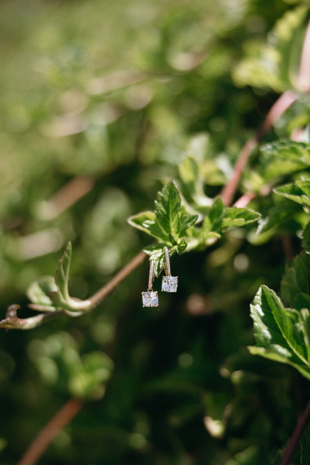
### Please, the length of the diamond drop earring @ (x=168, y=278)?
roughly 1.8 cm

### Next: overall length of the pair of diamond earring @ (x=165, y=284).
roughly 2.3 cm

### Give me the depth of the diamond drop earring @ (x=168, y=278).
roughly 18.4 cm

### I'm about to grab the shaded leaf @ (x=142, y=221). How wide is it?
roughly 1.1 cm

### How much distance separates the camera from the pale green leaf @ (x=62, y=286)?
roughly 19.7 cm

### What's the grasp width for the diamond drop earring @ (x=168, y=278)?
roughly 0.6 cm

### Can u tell how long the pale green leaf @ (x=62, y=286) is
roughly 2.8 cm

